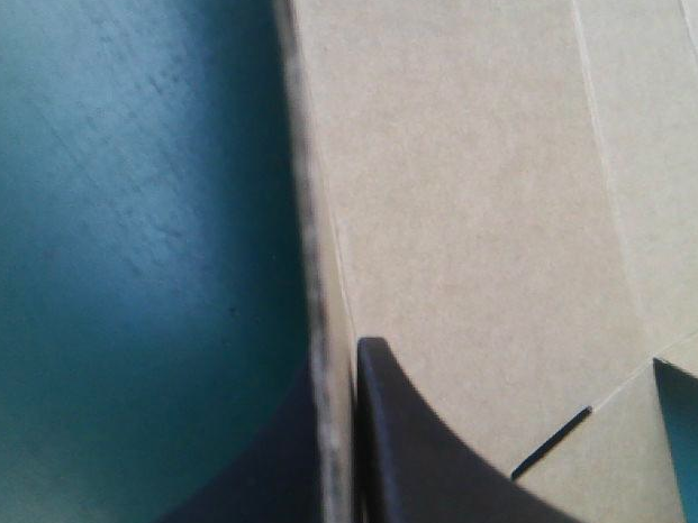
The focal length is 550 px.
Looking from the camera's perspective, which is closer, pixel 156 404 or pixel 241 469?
pixel 241 469

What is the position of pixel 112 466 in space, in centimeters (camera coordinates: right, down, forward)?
(-9.6, 8.3, 23.2)

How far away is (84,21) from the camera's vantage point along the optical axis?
24.0 cm

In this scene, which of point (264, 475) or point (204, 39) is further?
point (204, 39)

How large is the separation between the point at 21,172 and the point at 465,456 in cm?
22.6

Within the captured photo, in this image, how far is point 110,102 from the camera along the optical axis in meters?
0.241

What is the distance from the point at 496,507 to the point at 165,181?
8.47 inches

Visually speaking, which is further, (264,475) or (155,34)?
(155,34)

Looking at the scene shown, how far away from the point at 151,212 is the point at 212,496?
195mm

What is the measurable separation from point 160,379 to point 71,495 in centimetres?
5.4

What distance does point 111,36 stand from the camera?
24.3cm

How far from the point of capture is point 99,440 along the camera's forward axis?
23.2 cm

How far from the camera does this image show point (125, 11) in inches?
9.66

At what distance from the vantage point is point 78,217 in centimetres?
23.6

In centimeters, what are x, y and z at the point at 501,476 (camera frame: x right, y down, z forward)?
(1.9, 2.6, 7.1)

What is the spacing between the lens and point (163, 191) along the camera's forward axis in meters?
0.244

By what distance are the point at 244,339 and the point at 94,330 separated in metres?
0.062

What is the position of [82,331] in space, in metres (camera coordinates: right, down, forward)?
(-0.110, 0.029, 0.233)

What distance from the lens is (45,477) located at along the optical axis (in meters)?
0.226

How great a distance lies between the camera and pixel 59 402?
229 mm
